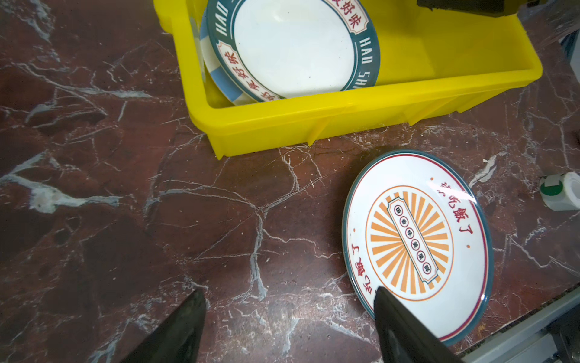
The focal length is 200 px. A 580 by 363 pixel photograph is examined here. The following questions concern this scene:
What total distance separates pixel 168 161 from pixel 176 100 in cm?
6.5

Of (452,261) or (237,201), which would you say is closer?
(237,201)

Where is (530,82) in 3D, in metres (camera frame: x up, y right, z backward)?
(0.101, 0.263, -0.222)

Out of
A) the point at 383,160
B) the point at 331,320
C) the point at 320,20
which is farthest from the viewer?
the point at 320,20

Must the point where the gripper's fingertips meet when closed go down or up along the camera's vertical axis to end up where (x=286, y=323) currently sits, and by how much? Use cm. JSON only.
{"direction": "down", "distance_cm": 8.1}

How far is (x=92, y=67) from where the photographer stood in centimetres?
20.8

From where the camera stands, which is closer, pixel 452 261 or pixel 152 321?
pixel 152 321

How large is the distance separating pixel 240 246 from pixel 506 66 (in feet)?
1.194

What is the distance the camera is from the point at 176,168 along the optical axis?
0.206 meters

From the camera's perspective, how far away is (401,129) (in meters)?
0.286

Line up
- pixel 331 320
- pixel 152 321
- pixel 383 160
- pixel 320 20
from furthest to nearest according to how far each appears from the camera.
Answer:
1. pixel 320 20
2. pixel 383 160
3. pixel 331 320
4. pixel 152 321

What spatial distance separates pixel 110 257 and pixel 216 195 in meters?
0.101

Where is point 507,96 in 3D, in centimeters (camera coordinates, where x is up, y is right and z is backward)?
(14.0, 38.8, -36.0)

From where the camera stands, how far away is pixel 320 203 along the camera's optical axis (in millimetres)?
235

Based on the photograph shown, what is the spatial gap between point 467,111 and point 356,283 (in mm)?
322

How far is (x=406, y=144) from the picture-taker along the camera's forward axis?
283 millimetres

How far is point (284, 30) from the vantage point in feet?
0.806

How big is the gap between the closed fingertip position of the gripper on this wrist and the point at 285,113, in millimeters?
103

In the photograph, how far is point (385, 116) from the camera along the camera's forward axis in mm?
226

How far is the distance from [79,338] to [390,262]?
0.296 metres

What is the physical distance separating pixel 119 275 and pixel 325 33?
330 mm

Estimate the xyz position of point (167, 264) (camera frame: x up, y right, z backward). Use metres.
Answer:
(-0.072, -0.113, -0.188)

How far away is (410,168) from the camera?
254 mm

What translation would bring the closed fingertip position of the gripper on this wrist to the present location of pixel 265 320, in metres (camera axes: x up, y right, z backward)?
(-0.076, -0.023, -0.103)

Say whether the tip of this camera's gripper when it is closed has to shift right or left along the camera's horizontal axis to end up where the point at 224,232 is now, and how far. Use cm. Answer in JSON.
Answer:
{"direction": "left", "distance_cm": 6.4}

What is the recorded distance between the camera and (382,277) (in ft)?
0.747

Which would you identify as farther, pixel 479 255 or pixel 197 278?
pixel 479 255
